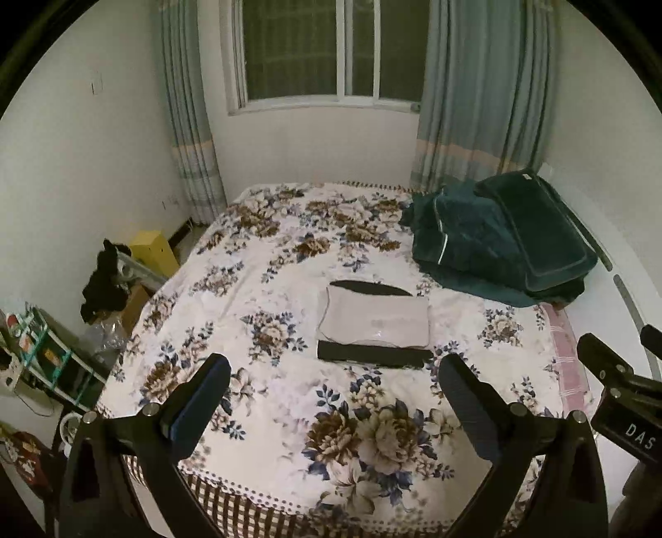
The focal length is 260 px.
extra depth of the spot at pixel (193, 243) over the spot at pixel (402, 327) (cm)	138.1
the spot at pixel (314, 223) distance from lens (cm)	123.3
est. distance the spot at pixel (402, 327) to the spot at pixel (229, 457) (cm)	58.8
the spot at pixel (229, 457) range from camera (cm)	50.7
measured distance the spot at pixel (468, 303) to the spot at pixel (314, 223) (cm)	79.9
distance from camera to the spot at pixel (340, 361) (cm)	73.1
farther item, the spot at pixel (468, 303) vs the spot at pixel (299, 243)	spot at pixel (299, 243)
real distance the spot at pixel (340, 361) to the spot at pixel (299, 243) (cm)	59.3
